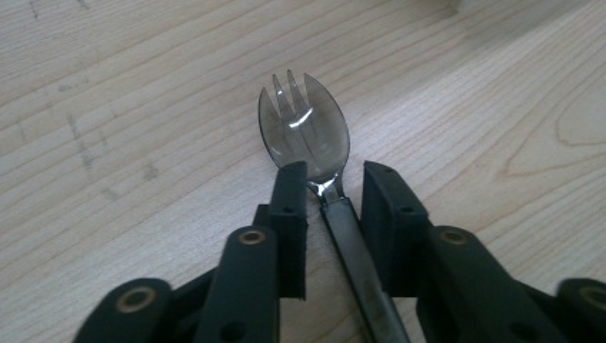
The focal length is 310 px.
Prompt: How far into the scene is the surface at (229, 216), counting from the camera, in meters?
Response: Around 0.114 m.

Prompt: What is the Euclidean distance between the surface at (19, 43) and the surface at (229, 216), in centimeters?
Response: Around 12.7 cm.

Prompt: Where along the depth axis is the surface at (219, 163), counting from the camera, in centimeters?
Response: Around 12.1 cm.

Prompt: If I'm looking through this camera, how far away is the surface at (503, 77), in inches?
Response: Around 5.3 in.

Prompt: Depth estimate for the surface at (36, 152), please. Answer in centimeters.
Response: Around 12.2 cm.

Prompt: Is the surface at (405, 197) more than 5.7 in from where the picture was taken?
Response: No.

